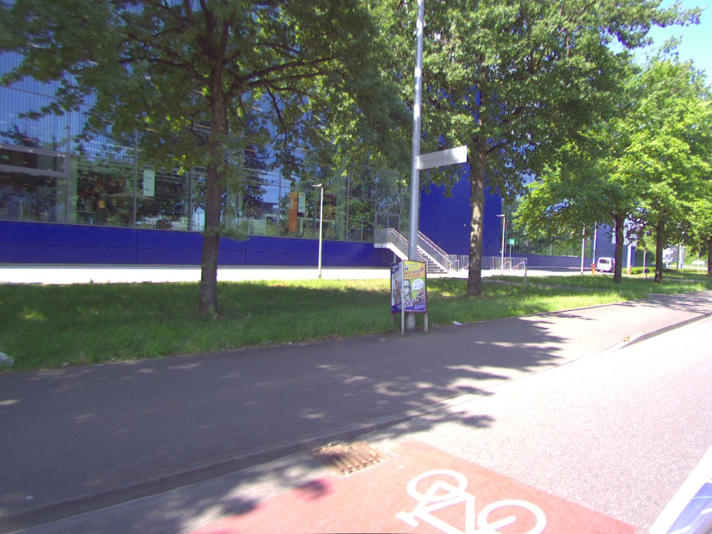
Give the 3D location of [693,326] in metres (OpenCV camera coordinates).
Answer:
(8.10, 1.37, 10.44)

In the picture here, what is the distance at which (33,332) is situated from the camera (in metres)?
6.30

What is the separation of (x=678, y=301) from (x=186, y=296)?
53.9ft

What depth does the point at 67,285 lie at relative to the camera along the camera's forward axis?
41.3 ft

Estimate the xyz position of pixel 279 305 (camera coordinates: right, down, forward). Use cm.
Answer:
(-195, 93, 1134)

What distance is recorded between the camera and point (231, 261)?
80.6 ft

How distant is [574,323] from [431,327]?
352 centimetres

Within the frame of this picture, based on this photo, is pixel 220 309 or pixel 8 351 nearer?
pixel 8 351

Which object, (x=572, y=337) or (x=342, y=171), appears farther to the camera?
(x=342, y=171)

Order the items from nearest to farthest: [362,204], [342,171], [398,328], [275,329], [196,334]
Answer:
[196,334]
[275,329]
[398,328]
[342,171]
[362,204]

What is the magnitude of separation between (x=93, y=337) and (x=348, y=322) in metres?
3.85

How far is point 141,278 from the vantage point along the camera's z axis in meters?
15.8

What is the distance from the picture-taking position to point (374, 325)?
26.1ft

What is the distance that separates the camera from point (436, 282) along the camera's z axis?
21071 mm

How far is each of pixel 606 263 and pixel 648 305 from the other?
151 feet

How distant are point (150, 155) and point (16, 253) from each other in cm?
1075

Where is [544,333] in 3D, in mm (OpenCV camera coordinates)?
(3605, 1236, 8405)

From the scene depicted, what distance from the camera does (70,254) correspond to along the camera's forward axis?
19.6 m

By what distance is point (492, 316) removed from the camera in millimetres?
9901

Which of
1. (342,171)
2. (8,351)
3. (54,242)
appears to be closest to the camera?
(8,351)

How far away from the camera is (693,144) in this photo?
24.4 metres

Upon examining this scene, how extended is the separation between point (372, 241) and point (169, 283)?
63.9 ft
